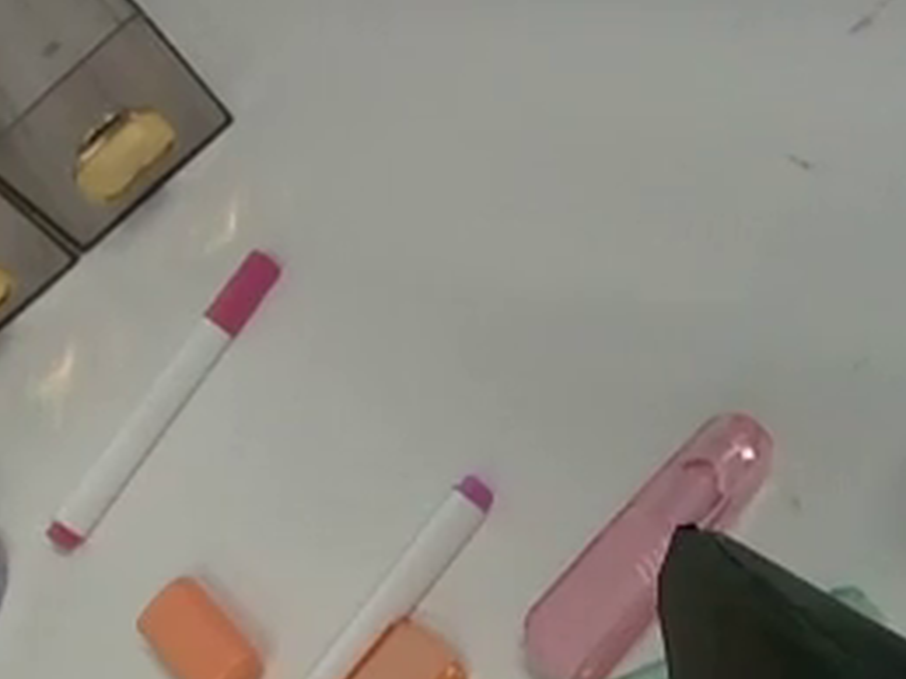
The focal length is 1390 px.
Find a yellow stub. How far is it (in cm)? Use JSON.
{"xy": [131, 138], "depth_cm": 49.1}
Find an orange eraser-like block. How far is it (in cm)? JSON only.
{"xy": [208, 652], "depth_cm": 41.4}
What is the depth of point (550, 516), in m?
0.396
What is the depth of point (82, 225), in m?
0.519
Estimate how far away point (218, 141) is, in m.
0.524
